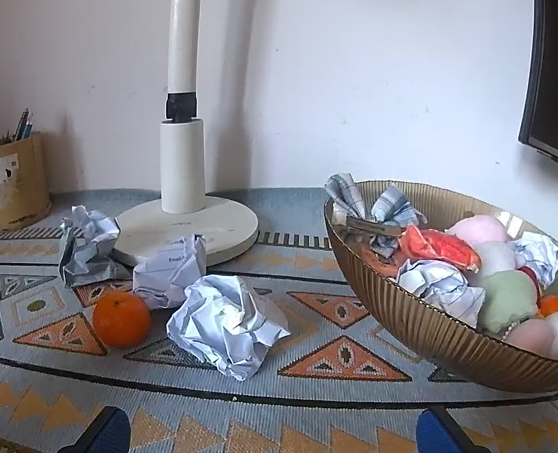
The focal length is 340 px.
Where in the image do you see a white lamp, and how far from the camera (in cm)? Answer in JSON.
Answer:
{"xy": [185, 157], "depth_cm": 34.0}

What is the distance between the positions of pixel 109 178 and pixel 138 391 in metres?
0.345

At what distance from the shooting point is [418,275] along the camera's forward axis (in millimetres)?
184

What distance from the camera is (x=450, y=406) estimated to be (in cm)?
17.0

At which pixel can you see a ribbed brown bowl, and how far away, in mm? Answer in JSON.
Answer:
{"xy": [444, 344], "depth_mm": 146}

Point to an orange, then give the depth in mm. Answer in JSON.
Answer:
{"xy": [122, 318], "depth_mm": 189}

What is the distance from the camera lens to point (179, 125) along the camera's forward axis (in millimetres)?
324

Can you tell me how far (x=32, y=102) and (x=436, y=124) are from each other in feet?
1.785

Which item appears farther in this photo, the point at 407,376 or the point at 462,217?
the point at 462,217

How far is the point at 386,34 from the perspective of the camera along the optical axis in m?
0.348

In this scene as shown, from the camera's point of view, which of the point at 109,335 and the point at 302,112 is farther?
the point at 302,112

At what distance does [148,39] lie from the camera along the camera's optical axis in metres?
0.358

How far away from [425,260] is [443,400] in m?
0.089

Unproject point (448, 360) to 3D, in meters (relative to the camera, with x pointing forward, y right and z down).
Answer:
(0.154, 0.091, 0.066)

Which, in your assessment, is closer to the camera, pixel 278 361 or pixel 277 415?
pixel 277 415

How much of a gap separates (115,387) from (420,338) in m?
0.174

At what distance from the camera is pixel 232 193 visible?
1.418 ft

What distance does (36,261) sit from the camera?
0.290 meters

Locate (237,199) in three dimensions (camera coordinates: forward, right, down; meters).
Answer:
(0.427, -0.051, -0.034)

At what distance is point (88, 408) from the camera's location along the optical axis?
14.9cm
